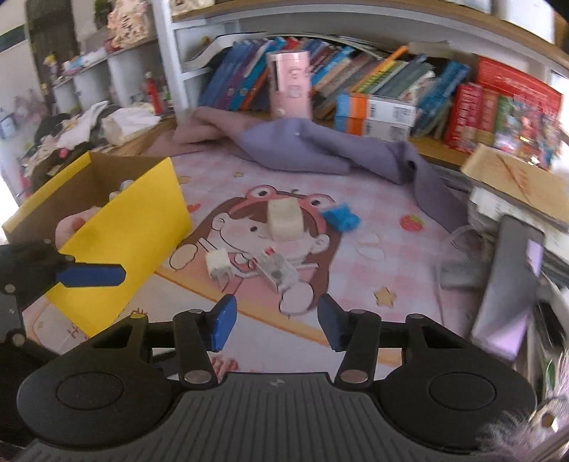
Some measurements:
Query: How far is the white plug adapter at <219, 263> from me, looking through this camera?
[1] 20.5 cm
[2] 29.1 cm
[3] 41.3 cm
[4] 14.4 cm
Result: 2
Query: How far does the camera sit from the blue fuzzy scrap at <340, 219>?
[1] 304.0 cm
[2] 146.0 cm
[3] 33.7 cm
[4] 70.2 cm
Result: 3
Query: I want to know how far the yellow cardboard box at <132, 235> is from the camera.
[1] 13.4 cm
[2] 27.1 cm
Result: 2
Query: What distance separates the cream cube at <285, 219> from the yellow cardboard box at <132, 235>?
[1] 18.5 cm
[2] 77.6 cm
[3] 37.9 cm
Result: 1
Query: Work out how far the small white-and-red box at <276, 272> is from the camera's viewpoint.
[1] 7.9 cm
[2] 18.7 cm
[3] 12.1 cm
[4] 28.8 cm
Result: 4
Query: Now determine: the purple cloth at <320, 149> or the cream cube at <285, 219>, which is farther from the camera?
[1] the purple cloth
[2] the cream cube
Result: 1
